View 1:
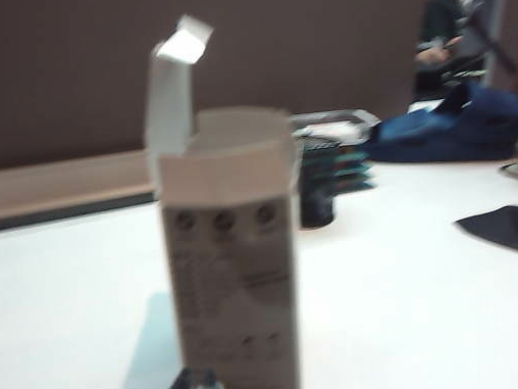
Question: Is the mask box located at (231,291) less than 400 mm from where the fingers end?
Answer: Yes

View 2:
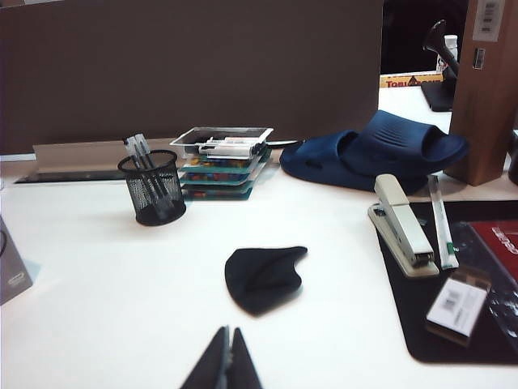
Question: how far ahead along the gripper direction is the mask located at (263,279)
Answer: 262 mm

